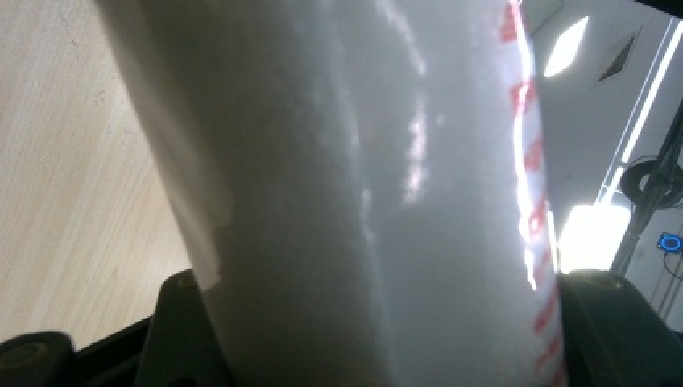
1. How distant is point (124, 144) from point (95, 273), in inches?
Around 4.0 in
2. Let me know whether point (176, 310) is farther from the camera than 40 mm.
Yep
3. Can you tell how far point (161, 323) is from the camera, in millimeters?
Around 69 mm
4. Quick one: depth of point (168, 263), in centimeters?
Around 36.8 cm
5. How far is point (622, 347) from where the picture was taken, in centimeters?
Around 5.8 cm
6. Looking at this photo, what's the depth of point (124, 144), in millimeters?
Around 232 mm
